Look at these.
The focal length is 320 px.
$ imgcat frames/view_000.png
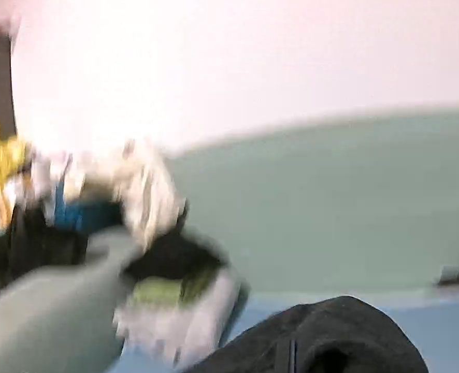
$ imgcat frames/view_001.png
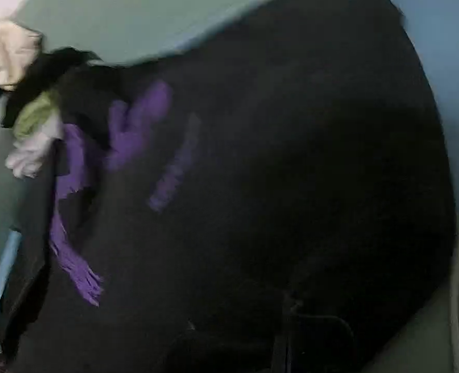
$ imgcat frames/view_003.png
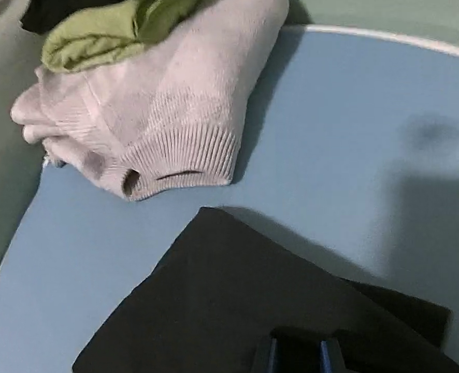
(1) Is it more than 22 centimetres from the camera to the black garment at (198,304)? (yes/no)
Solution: No
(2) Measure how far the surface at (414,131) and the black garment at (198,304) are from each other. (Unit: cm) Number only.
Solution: 18.7
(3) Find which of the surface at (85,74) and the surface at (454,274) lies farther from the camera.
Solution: surface at (85,74)
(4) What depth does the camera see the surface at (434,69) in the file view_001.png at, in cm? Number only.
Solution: 18.2
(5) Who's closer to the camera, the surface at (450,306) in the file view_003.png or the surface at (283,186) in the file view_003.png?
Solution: surface at (450,306) in the file view_003.png
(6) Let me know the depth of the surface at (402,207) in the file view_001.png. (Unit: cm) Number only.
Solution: 12.6
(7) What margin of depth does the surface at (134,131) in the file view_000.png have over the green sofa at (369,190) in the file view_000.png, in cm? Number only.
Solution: 27.4
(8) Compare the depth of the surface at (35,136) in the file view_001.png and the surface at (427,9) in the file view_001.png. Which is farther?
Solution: surface at (35,136) in the file view_001.png
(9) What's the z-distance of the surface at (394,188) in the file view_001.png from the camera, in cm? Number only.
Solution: 13.3
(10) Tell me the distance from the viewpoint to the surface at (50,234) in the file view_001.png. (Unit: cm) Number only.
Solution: 34.1
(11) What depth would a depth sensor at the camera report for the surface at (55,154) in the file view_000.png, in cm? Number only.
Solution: 106.9
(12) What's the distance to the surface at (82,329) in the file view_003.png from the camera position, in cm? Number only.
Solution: 20.6
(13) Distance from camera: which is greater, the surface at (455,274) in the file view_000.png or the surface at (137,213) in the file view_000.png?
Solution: surface at (137,213) in the file view_000.png
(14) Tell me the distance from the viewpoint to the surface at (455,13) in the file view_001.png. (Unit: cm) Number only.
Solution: 21.7
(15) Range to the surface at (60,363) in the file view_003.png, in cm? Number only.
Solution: 19.8
